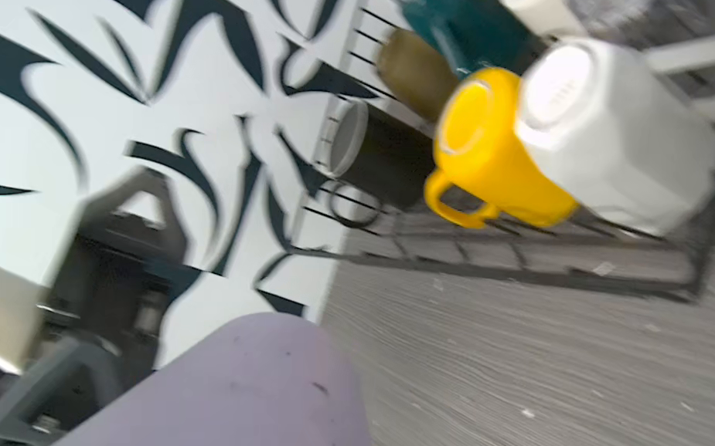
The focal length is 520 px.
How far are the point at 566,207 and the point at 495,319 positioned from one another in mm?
122

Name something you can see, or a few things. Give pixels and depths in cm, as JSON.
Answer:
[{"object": "black mug", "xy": [374, 154], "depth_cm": 50.0}]

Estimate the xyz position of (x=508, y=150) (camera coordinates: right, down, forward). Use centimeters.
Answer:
(9.8, -4.2, 33.8)

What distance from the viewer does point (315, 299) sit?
0.774 metres

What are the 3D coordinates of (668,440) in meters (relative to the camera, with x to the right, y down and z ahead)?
(0.192, 0.126, 0.293)

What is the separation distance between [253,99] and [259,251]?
0.189 metres

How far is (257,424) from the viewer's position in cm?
9.4

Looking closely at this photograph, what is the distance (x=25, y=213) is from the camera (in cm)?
62.1

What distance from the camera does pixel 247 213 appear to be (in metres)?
0.729

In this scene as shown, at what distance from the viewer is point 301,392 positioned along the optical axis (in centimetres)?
11.4

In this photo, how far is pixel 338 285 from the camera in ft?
2.389

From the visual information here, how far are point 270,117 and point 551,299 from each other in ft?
1.550

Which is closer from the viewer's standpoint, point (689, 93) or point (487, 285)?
point (689, 93)

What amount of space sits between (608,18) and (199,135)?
527 mm

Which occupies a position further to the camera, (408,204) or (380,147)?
(408,204)

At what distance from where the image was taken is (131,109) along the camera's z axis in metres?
0.668

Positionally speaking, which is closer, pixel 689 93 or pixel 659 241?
pixel 689 93

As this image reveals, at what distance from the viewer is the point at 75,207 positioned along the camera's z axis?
0.641 m
